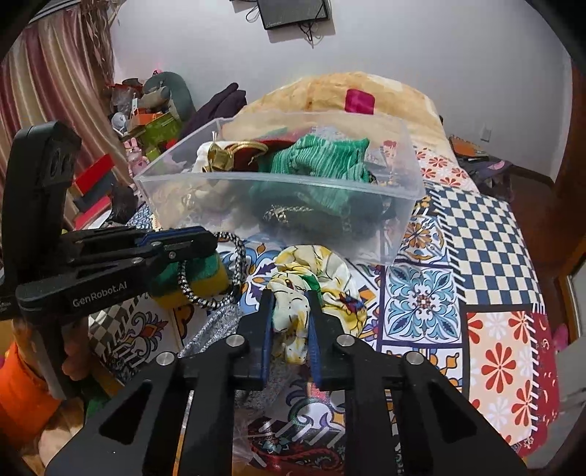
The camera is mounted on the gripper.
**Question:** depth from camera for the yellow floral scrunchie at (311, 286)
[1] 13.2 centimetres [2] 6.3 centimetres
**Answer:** 1

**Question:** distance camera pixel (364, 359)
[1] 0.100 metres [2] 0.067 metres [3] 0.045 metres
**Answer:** 2

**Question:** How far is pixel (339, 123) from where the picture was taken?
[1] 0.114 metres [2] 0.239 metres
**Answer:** 2

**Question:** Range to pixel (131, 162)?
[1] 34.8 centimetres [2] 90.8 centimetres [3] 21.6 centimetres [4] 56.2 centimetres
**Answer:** 2

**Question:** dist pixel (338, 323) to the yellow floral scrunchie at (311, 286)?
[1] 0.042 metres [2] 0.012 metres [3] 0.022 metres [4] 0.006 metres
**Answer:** 1

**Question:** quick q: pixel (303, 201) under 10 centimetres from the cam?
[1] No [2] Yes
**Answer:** 1

